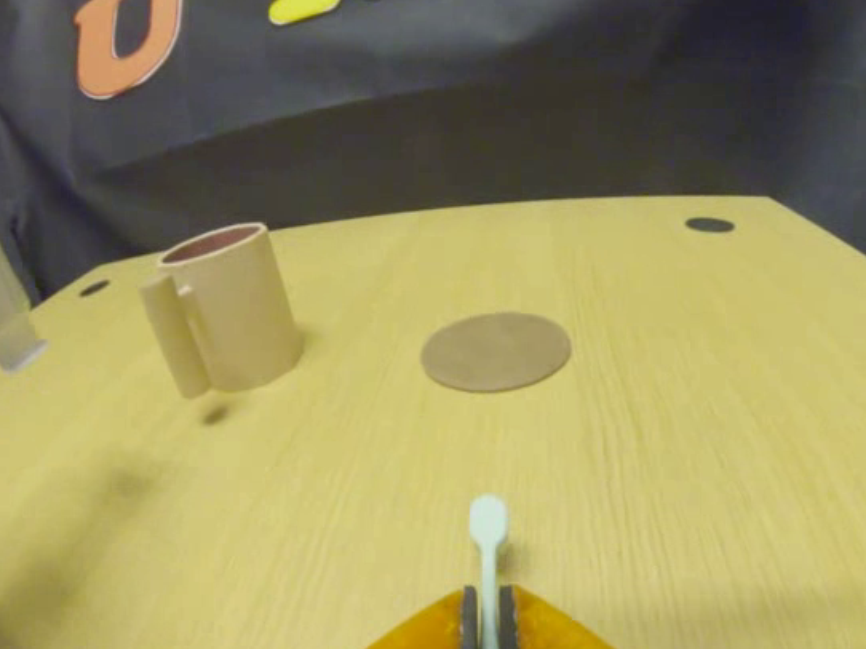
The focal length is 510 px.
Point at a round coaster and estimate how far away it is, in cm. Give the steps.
Pixel: (491, 354)
Endpoints: (422, 352), (569, 352)
Span in pixels = 569 - 422 = 147 px
True span ~ 9.4 cm
Distance from the camera = focal length * true span / span in pixels = 510 * 9.4 / 147 = 32.6 cm
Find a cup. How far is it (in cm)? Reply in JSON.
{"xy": [214, 301], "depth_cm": 27.2}
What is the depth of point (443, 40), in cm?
50.9
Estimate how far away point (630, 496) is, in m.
0.202
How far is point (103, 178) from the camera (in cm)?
65.7
